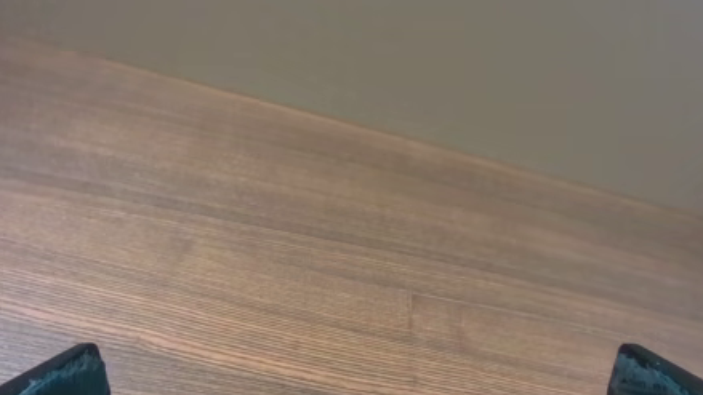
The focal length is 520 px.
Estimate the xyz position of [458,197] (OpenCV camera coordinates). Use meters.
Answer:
(0.110, 0.000, 0.531)

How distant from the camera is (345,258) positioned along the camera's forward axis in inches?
15.74

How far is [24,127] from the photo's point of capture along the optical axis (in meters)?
0.436

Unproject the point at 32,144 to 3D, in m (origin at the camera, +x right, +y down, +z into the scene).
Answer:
(-0.255, -0.042, 0.418)

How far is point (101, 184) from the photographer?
1.308 ft

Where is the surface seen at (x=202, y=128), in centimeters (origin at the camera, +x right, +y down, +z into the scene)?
(-14.6, -6.8, 51.2)

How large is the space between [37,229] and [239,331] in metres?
0.152

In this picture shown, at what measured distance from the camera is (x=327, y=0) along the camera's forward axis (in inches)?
21.35

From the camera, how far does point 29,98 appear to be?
0.478 m

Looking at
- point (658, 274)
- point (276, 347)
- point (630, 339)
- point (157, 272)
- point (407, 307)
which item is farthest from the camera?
point (658, 274)

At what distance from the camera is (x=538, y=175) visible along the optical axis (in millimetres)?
635

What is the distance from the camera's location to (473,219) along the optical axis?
501 mm

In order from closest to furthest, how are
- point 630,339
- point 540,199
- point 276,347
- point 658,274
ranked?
point 276,347 < point 630,339 < point 658,274 < point 540,199

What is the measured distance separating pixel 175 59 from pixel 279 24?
5.04 inches

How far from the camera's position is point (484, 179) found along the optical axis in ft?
1.904

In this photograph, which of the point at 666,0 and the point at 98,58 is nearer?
the point at 666,0

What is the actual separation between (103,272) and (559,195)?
0.485 m

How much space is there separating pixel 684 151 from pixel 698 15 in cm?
16.4

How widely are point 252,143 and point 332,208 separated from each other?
0.119 m

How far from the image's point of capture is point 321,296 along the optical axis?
1.172 feet

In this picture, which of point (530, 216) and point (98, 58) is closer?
point (530, 216)

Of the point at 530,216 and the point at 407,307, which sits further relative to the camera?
the point at 530,216

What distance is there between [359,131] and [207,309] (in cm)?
32.9
